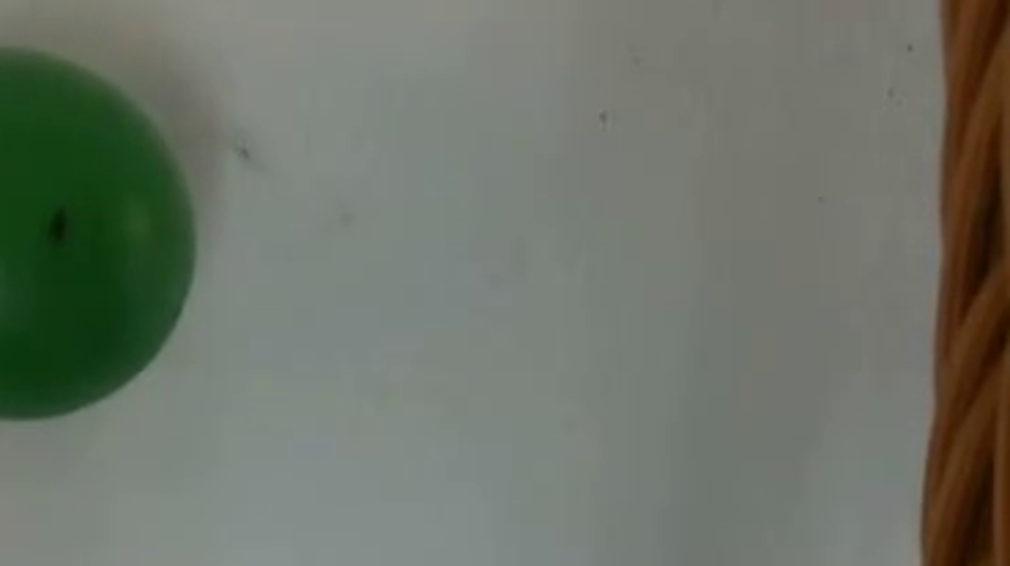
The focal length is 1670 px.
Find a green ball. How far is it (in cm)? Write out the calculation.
Location: (9, 217)
Edge pixels: (6, 50), (6, 416)
Span in the image = 416 - 50 = 366 px
Actual span ≈ 4.3 cm
Depth = focal length · actual span / span in the image = 1670 · 4.3 / 366 = 19.6 cm
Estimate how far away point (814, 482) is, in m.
0.30
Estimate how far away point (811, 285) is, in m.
0.30
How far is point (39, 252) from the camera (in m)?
0.19
